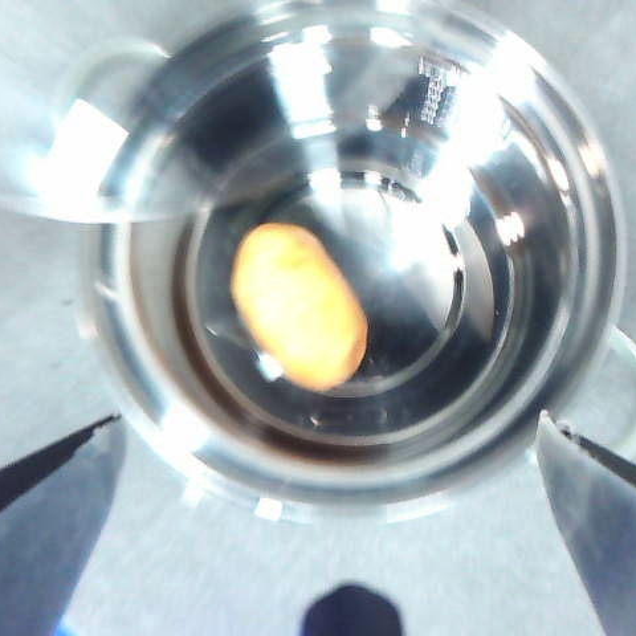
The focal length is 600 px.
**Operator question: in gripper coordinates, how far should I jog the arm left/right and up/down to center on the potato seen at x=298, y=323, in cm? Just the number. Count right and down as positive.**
(-2.1, 3.3)

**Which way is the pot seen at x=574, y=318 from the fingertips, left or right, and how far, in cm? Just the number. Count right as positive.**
10.3

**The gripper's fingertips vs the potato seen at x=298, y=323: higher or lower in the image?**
lower

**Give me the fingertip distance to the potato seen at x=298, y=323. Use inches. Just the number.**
5.9

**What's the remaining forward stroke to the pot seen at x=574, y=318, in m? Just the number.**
0.132

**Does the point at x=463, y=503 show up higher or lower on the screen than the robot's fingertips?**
lower

